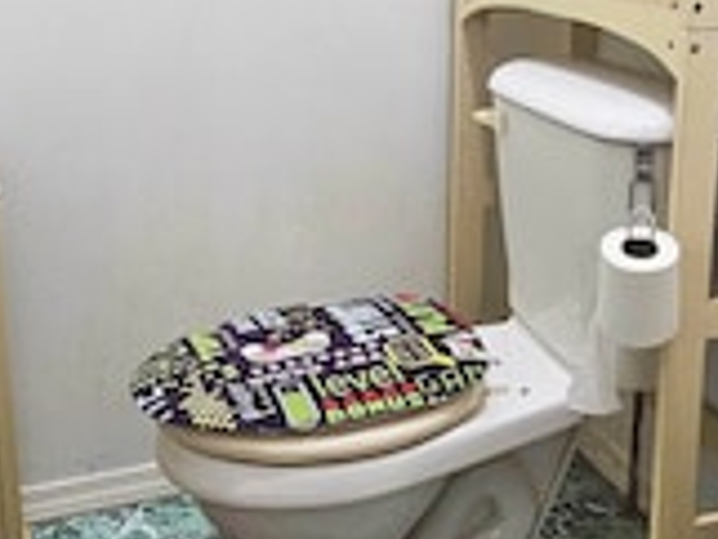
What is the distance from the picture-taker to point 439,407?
1.49 meters

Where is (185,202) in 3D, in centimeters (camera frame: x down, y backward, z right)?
(-12, -202, -29)

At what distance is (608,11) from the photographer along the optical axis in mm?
1473

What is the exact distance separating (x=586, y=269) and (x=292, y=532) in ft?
1.64

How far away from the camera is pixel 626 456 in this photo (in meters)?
2.09

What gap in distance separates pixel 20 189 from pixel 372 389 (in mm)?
753

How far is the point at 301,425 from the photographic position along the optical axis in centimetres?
145

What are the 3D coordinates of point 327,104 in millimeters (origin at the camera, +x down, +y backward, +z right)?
(-290, -2031, -47)

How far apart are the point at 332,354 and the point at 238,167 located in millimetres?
547

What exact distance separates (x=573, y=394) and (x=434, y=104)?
71 cm

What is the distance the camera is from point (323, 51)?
6.55ft

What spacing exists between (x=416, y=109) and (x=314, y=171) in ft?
0.70

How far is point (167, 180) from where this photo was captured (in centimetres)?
199

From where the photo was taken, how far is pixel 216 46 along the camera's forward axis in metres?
1.94

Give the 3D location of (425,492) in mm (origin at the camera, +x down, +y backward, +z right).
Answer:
(283, -1541, 93)

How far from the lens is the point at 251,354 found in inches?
62.9

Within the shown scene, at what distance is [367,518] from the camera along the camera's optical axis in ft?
4.98
